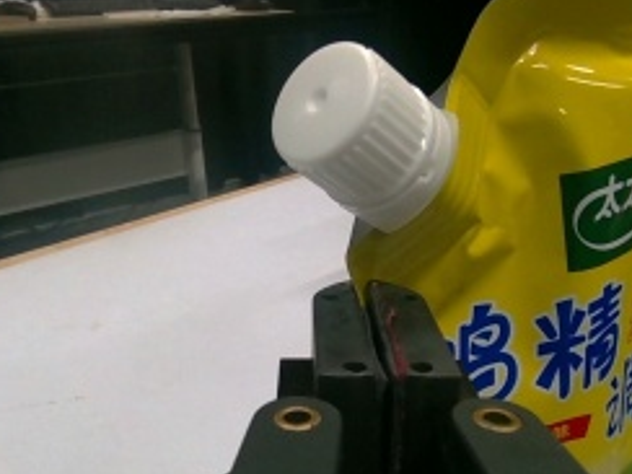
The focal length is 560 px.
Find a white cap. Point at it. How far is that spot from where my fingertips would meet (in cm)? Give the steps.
Where the fingertips would meet: at (356, 335), depth ≈ 11.4 cm
White cap: at (363, 135), depth ≈ 8.7 cm
Forward = object depth - fingertip depth = 8.7 - 11.4 = -2.7 cm
Right of the fingertips ≈ -0.1 cm
Down from the fingertips ≈ -3.3 cm
Distance = sqrt(forward^2 + right^2 + down^2) = sqrt((-2.7)^2 + (-0.1)^2 + (-3.3)^2) = 4.3 cm
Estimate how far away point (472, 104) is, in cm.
9.9
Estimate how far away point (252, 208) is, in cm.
52.5
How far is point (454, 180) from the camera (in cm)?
9.7
